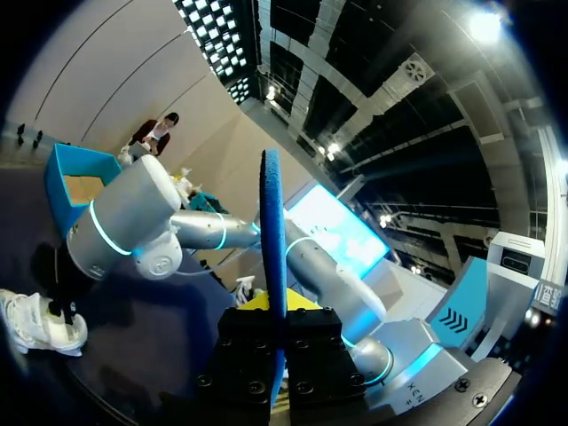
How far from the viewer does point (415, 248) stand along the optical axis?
5.813m

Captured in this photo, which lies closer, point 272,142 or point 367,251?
point 367,251

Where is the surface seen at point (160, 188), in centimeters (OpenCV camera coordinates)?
(-14.8, -3.5, 19.1)

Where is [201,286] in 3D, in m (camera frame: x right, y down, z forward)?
(-0.403, 0.340, 0.824)

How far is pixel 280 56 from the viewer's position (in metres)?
3.954

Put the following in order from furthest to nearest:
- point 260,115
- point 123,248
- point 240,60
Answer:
1. point 260,115
2. point 240,60
3. point 123,248

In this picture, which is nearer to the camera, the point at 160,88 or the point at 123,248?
the point at 123,248

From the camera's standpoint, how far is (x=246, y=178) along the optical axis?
233.8cm

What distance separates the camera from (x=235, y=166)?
2.348 meters

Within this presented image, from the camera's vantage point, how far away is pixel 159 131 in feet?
5.368

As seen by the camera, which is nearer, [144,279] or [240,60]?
[144,279]

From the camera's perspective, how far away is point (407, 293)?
7.403 feet

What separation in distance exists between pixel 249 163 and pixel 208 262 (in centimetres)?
137.1

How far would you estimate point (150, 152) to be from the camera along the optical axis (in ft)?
4.765

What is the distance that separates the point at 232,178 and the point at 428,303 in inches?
125.95

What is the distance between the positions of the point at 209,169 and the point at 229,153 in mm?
346

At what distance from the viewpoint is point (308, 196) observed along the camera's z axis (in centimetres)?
202.0

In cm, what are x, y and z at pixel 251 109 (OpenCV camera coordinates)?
(-126.8, -443.7, 674.6)

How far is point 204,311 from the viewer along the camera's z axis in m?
0.692

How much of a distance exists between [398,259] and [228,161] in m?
7.485

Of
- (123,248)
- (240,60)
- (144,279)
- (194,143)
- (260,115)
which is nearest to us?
(123,248)

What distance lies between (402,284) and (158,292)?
3180mm

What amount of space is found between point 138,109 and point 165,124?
0.438m
